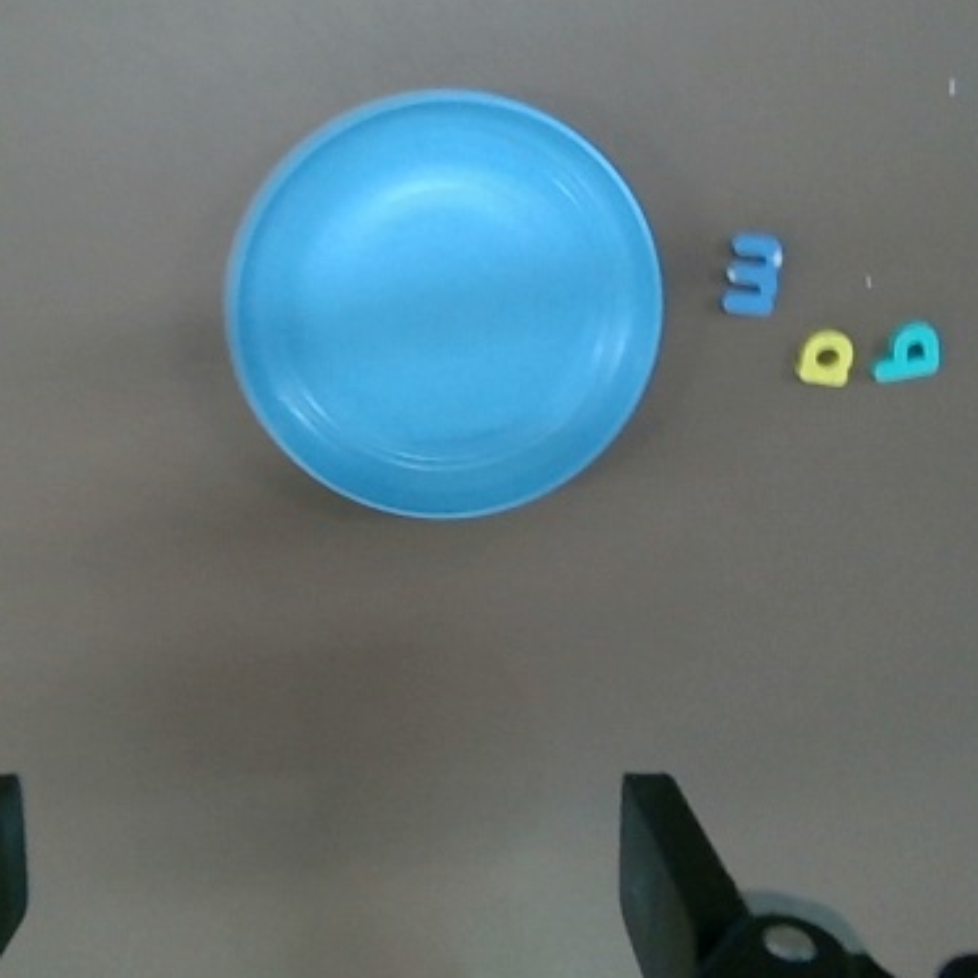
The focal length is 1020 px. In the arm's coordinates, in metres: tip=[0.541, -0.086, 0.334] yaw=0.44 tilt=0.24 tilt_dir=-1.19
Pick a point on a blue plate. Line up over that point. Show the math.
Blue plate: at (443, 296)
Going straight down, the gripper lands at: (375, 316)
Offset right in the picture ≈ 0.032 m
Offset up in the picture ≈ 0.009 m
Picture right, in the arm's axes = (cos(yaw), sin(yaw)) = (cos(0.44), sin(0.44)) = (0.905, 0.426)
Picture up, in the arm's axes = (-sin(yaw), cos(yaw)) = (-0.426, 0.905)
Move = offset right * picture right + offset up * picture up = 0.032 * (0.905, 0.426) + 0.009 * (-0.426, 0.905) = (0.025, 0.022) m
New position = tip + move = (0.541, -0.086) + (0.025, 0.022) = (0.566, -0.064) m
Length of the move = sqrt(0.025^2 + 0.022^2) = 0.033 m
Lined up before moving (within 0.02 m)? 0.033 >= 0.02, so no
